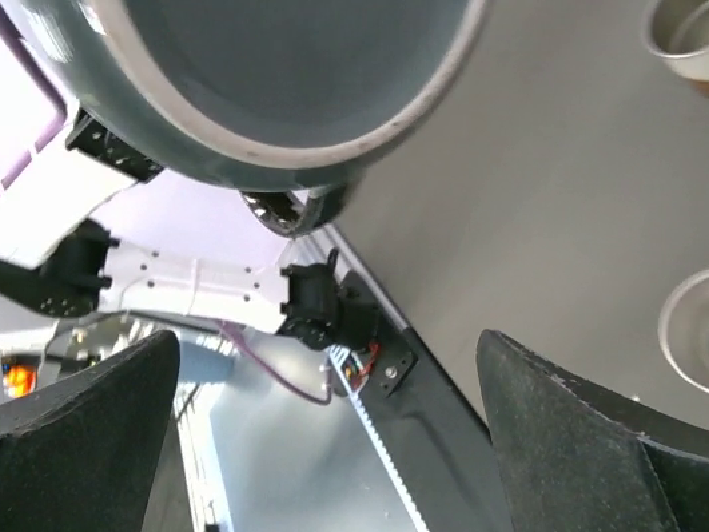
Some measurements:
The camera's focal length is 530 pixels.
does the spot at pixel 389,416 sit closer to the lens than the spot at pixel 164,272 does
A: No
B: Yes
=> A: No
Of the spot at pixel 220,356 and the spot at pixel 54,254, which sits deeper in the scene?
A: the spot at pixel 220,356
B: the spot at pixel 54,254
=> A: the spot at pixel 220,356
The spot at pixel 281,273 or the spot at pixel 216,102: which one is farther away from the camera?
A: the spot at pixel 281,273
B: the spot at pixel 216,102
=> A: the spot at pixel 281,273
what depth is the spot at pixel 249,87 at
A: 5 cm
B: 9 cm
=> B: 9 cm
